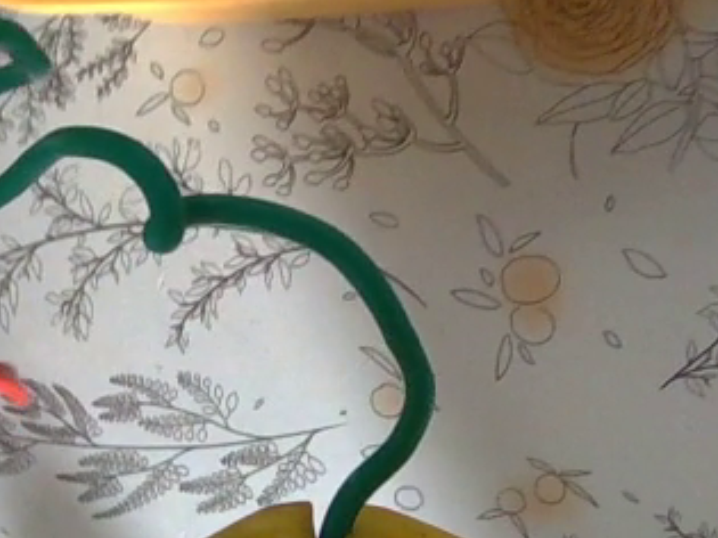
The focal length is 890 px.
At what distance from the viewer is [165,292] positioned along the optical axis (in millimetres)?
219

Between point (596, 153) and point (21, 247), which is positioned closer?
point (596, 153)

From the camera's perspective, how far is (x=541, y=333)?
20.1cm

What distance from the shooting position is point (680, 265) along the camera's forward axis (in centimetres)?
19.4

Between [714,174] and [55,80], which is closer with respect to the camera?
[714,174]

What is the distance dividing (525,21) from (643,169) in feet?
0.137

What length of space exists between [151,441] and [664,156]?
0.453 ft

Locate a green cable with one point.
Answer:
[267,217]

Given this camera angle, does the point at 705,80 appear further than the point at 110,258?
No

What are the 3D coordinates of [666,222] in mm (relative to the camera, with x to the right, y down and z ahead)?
(66, -10, 194)

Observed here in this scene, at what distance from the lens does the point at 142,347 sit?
0.221m

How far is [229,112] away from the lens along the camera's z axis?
21.4 cm

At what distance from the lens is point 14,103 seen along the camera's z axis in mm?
225

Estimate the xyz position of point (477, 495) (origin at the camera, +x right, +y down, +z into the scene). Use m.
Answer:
(0.026, 0.051, 0.206)

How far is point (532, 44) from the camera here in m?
0.198

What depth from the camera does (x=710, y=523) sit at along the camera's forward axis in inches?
7.70

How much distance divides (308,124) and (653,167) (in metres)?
0.078

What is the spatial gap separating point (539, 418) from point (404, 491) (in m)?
0.035
